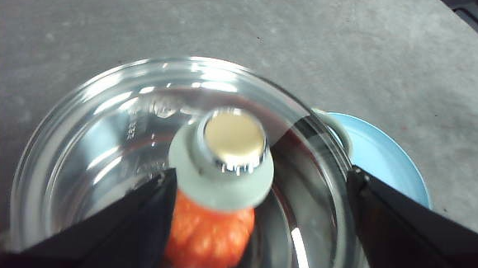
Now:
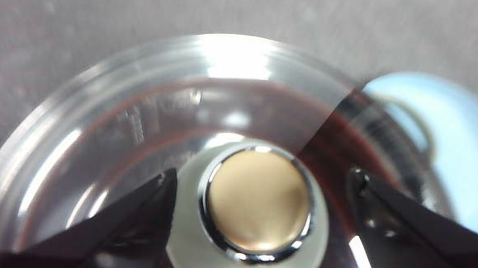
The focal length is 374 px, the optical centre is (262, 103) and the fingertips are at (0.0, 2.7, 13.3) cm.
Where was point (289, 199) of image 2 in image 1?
[251, 137]
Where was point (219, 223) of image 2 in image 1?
[211, 147]
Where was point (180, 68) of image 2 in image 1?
[171, 79]
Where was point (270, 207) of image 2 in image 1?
[240, 140]
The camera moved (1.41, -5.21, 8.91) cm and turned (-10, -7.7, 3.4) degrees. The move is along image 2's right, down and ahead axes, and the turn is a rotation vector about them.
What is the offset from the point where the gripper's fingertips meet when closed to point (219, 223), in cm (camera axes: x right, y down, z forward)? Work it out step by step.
In image 1: (211, 147)
Lens distortion: small
Corrected for the turn = (211, 147) rotated by (10, 7.7, -3.4) degrees = (263, 83)
Shift in y = 83 − 223 = -140 px
Pixels from centre = 83 − 103 = -20 px
Depth = (focal length × move down − pixels from centre × move ahead) ÷ shift = (374 × (-5.21) − (-20) × 8.91) ÷ (-140) = (-1948.54 − (-178.2)) ÷ (-140) = -1770.34 ÷ (-140) = 12.6 cm
Right of the camera = (x − centre x) × depth ÷ focal length = (219 − 262) × 12.6 ÷ 374 = -1.4 cm
Down from the camera = (y − centre y) × depth ÷ focal length = (223 − 103) × 12.6 ÷ 374 = 4.0 cm
Offset = (right, down, depth) − fingertips = (-1.4, 4.0, 12.6) − (0.0, 2.7, 13.3) = (-1.4, 1.3, -0.7) cm
Is that point where the fingertips would close? maybe
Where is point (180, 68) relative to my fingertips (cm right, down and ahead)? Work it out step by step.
In image 1: (171, 79)
Lens distortion: small
Corrected for the turn = (171, 79) rotated by (10, 7.7, -3.4) degrees = (218, 17)
Shift in y = 17 − 68 = -51 px
Pixels from centre = 17 − 103 = -86 px
Depth = (focal length × move down − pixels from centre × move ahead) ÷ shift = (374 × (-5.21) − (-86) × 8.91) ÷ (-51) = (-1948.54 − (-766.26)) ÷ (-51) = -1182.28 ÷ (-51) = 23.2 cm
Right of the camera = (x − centre x) × depth ÷ focal length = (180 − 262) × 23.2 ÷ 374 = -5.1 cm
Down from the camera = (y − centre y) × depth ÷ focal length = (68 − 103) × 23.2 ÷ 374 = -2.2 cm
Offset = (right, down, depth) − fingertips = (-5.1, -2.2, 23.2) − (0.0, 2.7, 13.3) = (-5.1, -4.9, 9.9) cm
Is that point where the fingertips would close? no
